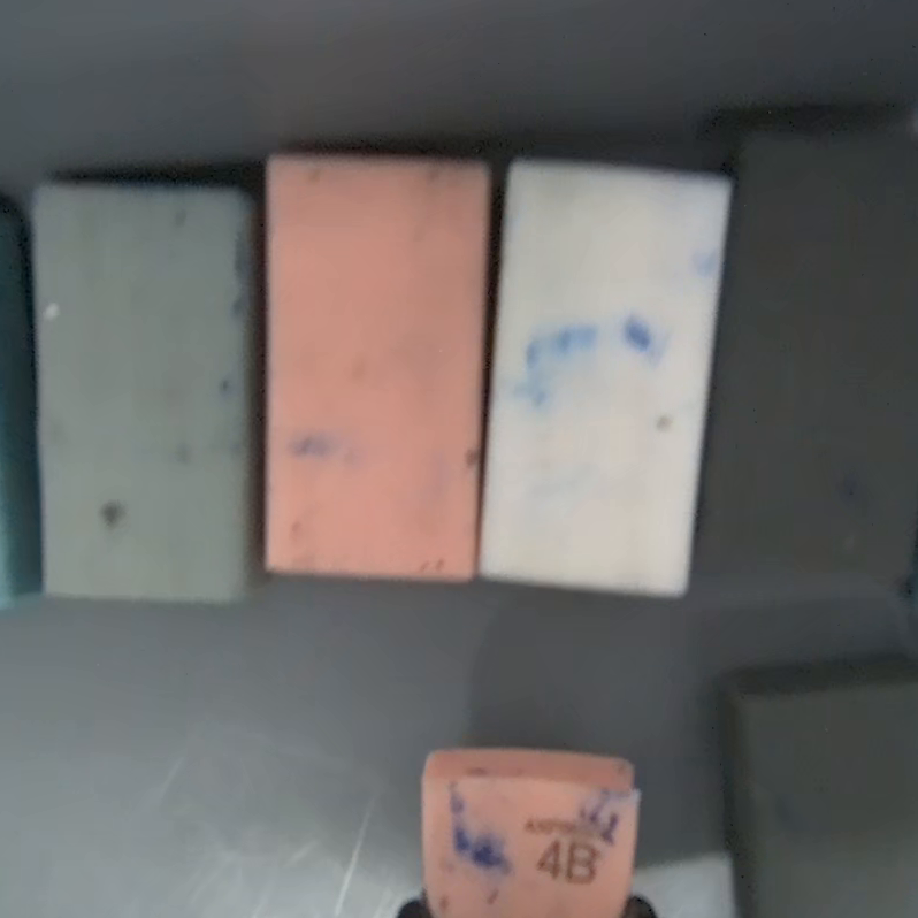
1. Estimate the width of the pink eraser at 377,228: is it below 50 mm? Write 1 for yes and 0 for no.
1
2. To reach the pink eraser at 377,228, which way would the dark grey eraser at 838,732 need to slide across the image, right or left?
left
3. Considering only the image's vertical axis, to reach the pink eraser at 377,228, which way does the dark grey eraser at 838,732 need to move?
up
